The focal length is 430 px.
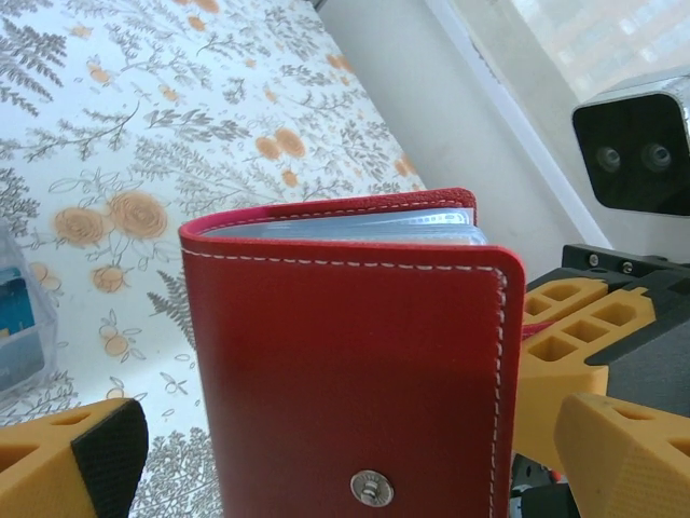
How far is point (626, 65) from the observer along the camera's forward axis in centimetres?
58.5

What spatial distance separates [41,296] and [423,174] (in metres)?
0.674

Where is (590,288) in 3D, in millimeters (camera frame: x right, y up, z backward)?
(84, -10, -142)

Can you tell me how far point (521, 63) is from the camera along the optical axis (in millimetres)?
658

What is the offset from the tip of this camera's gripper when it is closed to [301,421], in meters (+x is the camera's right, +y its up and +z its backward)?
(-0.011, -0.002, -0.003)

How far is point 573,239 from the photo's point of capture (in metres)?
0.673

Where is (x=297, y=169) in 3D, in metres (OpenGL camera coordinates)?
(-0.047, 0.097, -0.460)

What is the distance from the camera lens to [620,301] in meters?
0.130

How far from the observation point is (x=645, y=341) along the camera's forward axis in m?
0.110

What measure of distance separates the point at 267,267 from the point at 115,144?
0.296m

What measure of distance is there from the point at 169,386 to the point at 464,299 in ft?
0.781

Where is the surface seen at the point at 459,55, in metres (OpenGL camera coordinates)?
(0.197, 0.336, -0.696)

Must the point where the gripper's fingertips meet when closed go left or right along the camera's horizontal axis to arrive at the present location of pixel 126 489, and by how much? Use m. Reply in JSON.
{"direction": "left", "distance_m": 0.046}

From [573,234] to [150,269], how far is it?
631mm

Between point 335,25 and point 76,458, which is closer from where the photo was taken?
point 76,458

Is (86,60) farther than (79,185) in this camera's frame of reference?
Yes

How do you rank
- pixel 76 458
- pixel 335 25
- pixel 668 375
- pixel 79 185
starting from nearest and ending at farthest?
pixel 76 458
pixel 668 375
pixel 79 185
pixel 335 25

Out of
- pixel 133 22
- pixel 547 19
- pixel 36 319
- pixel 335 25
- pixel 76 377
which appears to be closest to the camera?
pixel 36 319

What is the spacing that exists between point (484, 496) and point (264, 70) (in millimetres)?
520

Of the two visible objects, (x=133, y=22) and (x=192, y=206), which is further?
(x=133, y=22)

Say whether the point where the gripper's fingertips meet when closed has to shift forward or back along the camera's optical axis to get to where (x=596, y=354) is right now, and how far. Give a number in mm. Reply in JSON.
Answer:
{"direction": "forward", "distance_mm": 19}

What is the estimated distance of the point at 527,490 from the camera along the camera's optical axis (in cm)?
42.8

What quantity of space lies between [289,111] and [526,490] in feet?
1.602

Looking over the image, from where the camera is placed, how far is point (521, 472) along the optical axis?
46.5 cm

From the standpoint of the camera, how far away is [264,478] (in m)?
0.104

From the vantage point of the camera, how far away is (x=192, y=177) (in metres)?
0.355

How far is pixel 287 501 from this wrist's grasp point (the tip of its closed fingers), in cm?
3.2
